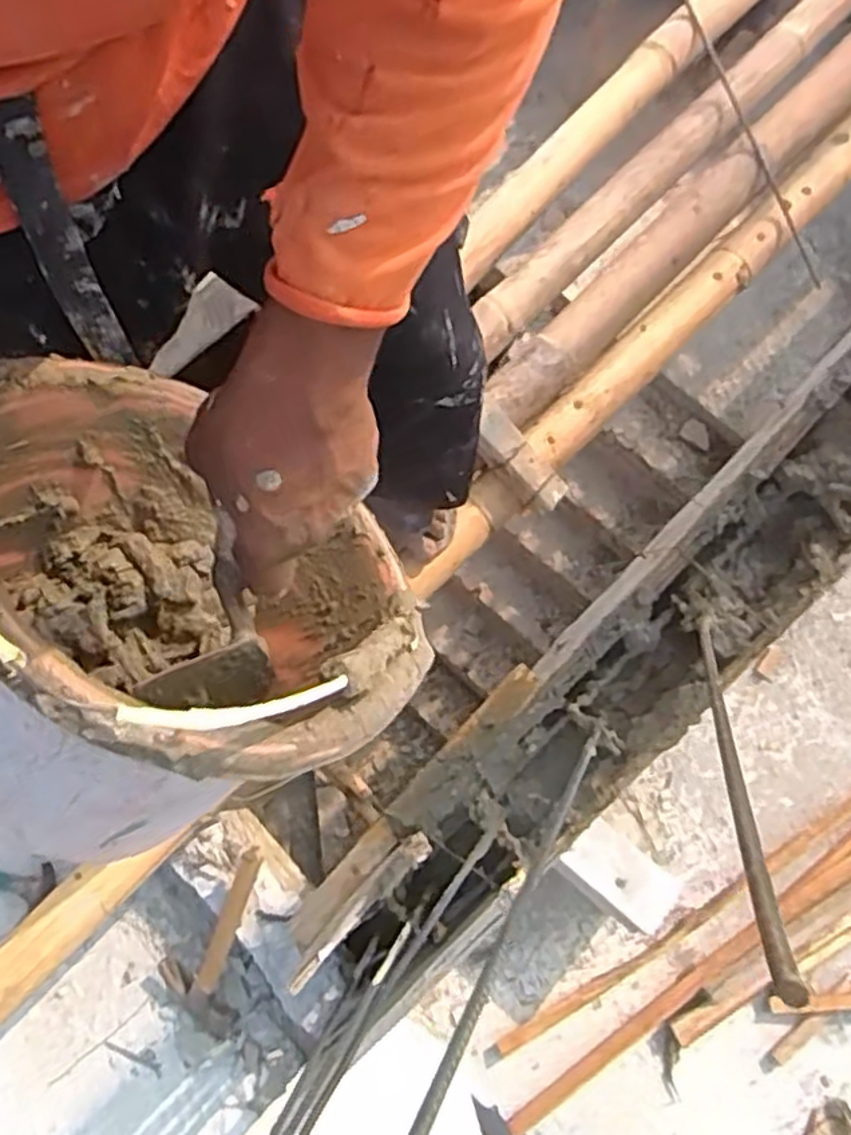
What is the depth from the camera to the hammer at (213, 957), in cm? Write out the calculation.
Edges: (250, 848), (218, 1037)
True size across the line of sight ≈ 25.5 cm
Apparent size = √((250 − 218)² + (1037 − 848)²) = 192 px
Focal length ≈ 820 px
Depth = focal length × true size ÷ apparent size = 820 × 25.5 ÷ 192 = 108.9 cm
